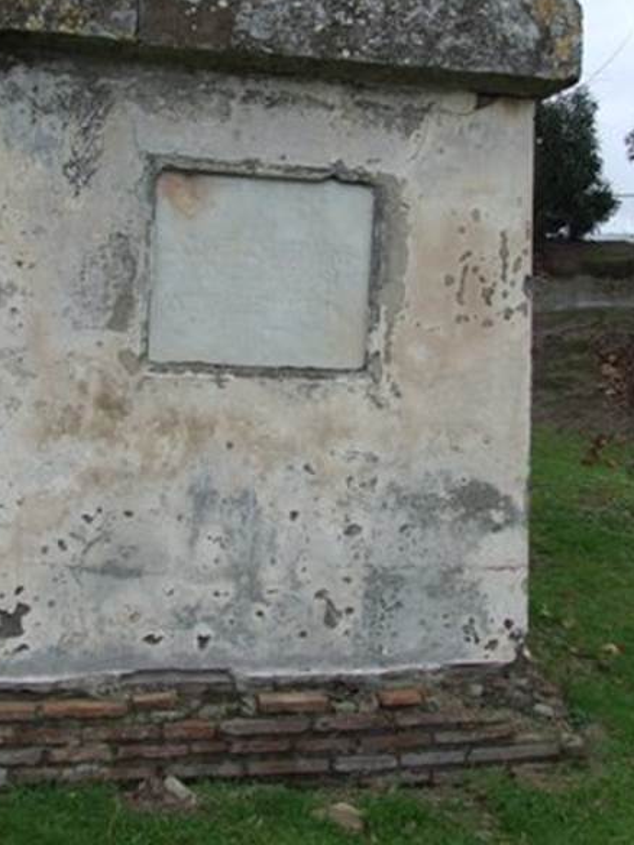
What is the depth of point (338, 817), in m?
3.236
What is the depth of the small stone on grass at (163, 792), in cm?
330.1
